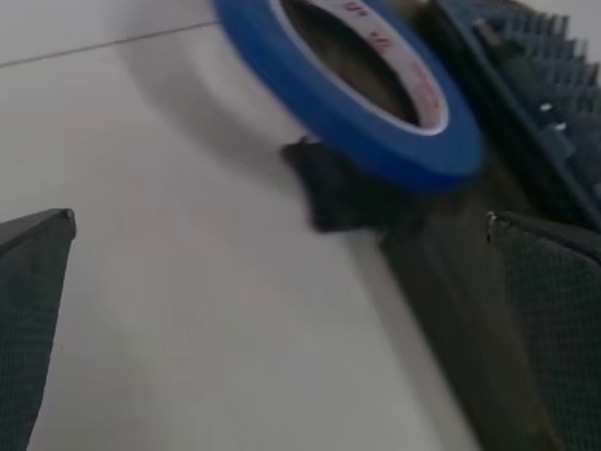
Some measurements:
- How do the tape at (342, 59) and the spot at pixel (575, 263) compare, which is closer to the camera?
- Going with the spot at pixel (575, 263).
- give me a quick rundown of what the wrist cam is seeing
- A blurry close-up of a white surface with a roll of blue tape near the top, tilted against dark objects. A long dark piece runs down the right side, with a ridged dark item in the upper right corner. Two dark textured gripper fingers show at the left and right edges.
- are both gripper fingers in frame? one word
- Yes
- Compute the depth of the spot at pixel (158, 10) in camera coordinates. Answer in inches.
- The spot at pixel (158, 10) sits about 8.4 inches away.
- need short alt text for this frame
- Blue tape roll on a white surface between gripper fingers
